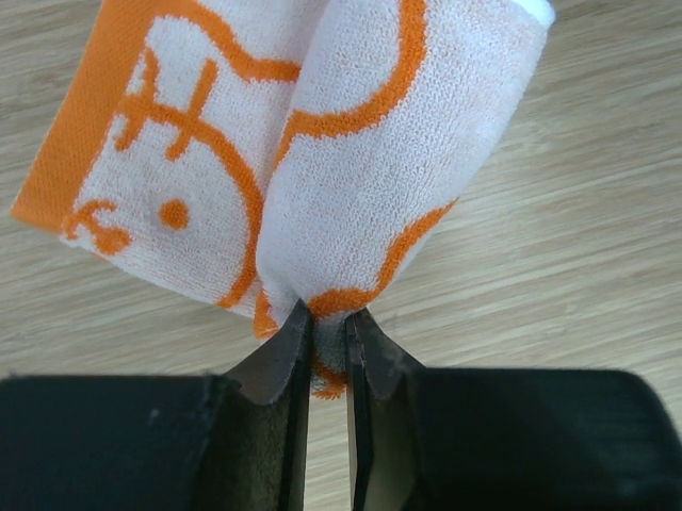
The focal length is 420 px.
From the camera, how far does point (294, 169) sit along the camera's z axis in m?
0.123

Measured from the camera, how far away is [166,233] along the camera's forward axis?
0.149 m

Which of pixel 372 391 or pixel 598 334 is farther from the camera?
pixel 598 334

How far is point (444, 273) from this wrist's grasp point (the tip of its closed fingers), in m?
0.062

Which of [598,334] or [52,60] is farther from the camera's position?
[598,334]

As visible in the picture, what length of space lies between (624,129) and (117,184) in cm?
19.9

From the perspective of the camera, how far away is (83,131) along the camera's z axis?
138 millimetres

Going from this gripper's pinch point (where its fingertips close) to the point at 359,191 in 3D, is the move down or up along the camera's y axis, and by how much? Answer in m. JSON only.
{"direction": "up", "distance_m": 0.037}

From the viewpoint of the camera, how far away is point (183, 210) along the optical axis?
5.77 inches

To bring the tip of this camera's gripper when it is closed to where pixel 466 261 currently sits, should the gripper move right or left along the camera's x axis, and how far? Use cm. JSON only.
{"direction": "right", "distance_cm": 5.8}

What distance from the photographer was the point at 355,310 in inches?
5.09

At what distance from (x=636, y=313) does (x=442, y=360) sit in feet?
0.323

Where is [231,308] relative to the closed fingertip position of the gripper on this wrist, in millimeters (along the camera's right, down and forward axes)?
(-40, 1, 14)

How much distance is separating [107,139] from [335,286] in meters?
0.091

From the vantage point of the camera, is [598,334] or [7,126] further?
[598,334]

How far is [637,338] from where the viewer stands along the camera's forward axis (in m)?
0.207

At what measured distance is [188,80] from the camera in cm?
13.6

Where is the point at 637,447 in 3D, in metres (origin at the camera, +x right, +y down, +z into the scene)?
(0.022, 0.014, 0.031)

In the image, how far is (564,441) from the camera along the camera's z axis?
31mm

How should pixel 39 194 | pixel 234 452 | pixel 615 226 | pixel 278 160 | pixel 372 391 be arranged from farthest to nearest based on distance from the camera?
pixel 615 226, pixel 39 194, pixel 278 160, pixel 372 391, pixel 234 452

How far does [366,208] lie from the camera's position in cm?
12.1

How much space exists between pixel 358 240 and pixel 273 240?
27 millimetres

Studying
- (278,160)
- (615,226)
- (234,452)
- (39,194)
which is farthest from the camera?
(615,226)

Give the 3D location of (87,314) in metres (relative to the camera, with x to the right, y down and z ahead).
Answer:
(-0.108, 0.024, 0.176)

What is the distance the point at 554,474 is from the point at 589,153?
0.180m

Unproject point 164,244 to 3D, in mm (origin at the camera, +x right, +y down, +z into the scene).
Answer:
(-64, -5, 150)
